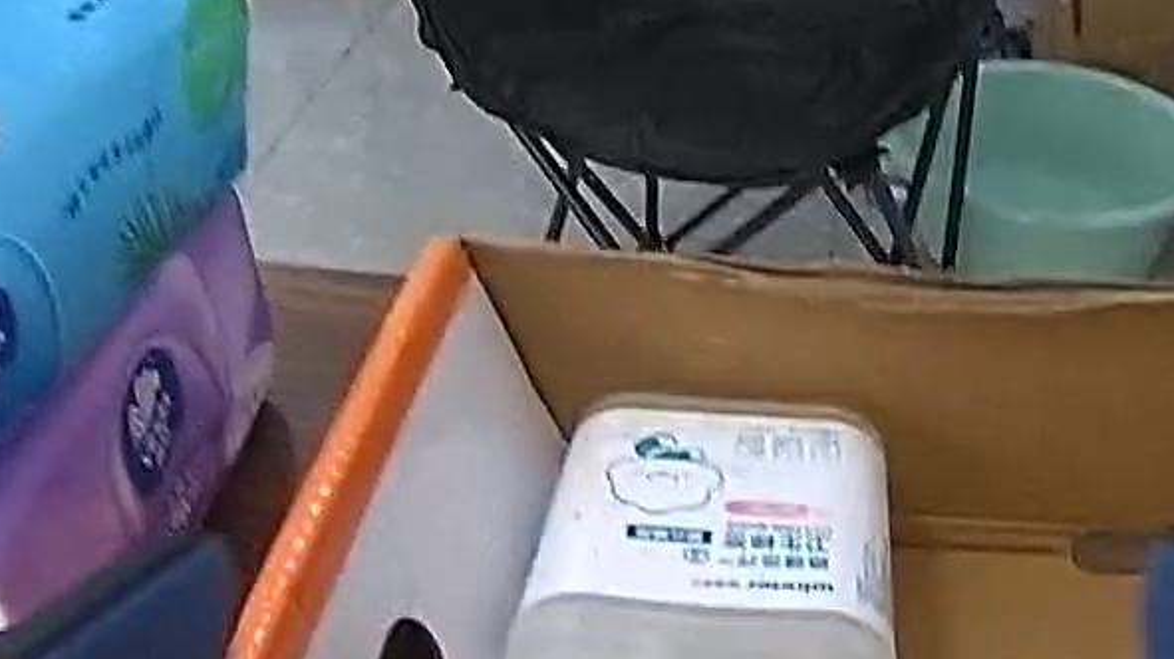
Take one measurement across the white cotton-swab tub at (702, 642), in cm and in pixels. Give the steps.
True size ≈ 6.4 cm
Edges: (516, 616), (894, 639)
Size in the image = √((894 − 516)² + (639 − 616)²) = 379 px
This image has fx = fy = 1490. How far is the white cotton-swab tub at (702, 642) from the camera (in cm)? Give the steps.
Depth = focal length × true size ÷ size in the image = 1490 × 6.4 ÷ 379 = 25.2 cm
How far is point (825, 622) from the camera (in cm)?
23.9
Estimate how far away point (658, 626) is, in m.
0.24
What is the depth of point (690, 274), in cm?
29.2
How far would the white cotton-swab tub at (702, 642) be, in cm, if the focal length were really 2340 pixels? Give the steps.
Depth = focal length × true size ÷ size in the image = 2340 × 6.4 ÷ 379 = 39.5 cm
